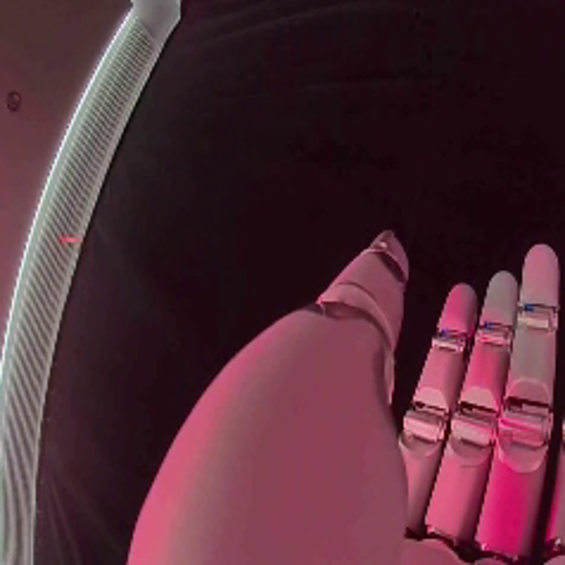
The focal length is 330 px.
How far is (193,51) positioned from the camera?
46.91 inches

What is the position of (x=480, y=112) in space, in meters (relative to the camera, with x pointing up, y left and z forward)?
(0.294, -0.382, 0.552)

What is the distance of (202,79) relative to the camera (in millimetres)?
1073

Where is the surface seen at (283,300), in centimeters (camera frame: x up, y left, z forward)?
(-2.8, -0.2, 65.4)

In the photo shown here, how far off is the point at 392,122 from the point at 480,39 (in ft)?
0.97

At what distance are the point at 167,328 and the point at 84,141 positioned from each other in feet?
2.78

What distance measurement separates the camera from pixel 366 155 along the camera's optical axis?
2.147ft

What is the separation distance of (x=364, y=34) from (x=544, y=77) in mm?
463

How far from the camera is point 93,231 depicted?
1174 mm

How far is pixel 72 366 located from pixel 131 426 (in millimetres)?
420

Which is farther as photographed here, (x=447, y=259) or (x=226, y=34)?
(x=226, y=34)

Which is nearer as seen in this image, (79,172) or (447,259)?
(447,259)

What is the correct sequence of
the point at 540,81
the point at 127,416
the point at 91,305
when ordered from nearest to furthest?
the point at 540,81 < the point at 127,416 < the point at 91,305

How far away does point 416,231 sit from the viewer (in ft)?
1.81

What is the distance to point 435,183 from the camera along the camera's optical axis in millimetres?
558

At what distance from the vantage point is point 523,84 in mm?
521

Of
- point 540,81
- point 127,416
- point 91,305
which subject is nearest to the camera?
point 540,81

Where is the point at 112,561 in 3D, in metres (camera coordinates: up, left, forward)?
(-0.602, 0.529, 0.740)

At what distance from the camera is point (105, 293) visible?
1014mm

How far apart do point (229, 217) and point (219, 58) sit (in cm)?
57.8

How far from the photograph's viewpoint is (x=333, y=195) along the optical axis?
665 mm

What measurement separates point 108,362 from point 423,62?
3.491 feet

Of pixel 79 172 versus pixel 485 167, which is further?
pixel 79 172
